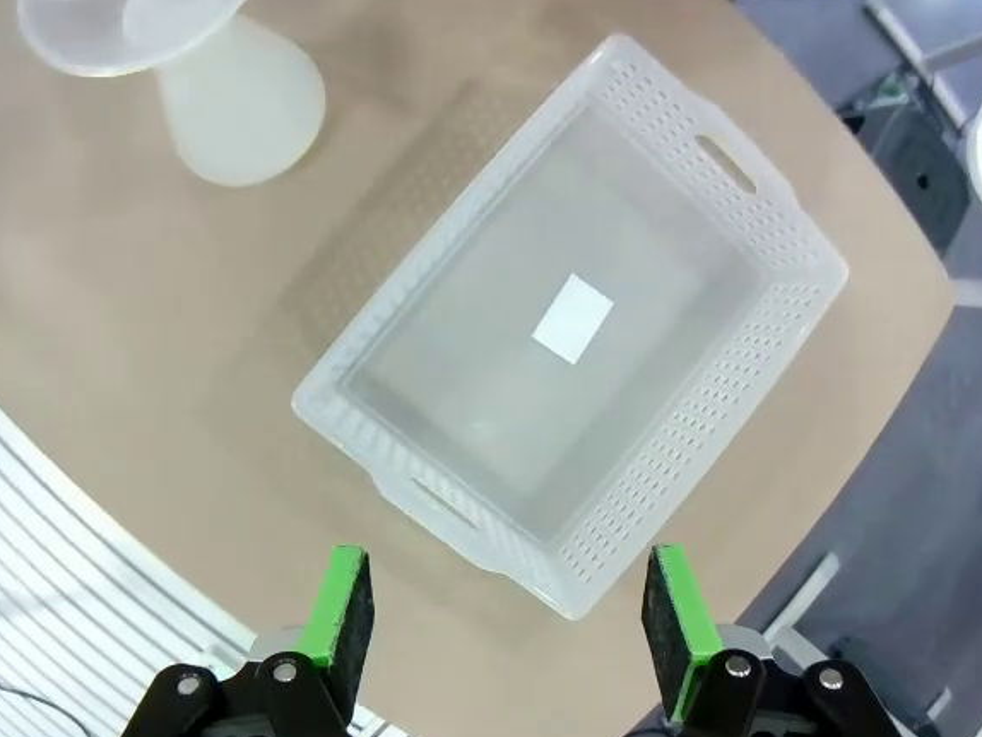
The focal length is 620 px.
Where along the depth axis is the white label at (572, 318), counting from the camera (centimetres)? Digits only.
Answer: 42
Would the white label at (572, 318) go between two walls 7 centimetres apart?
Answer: yep
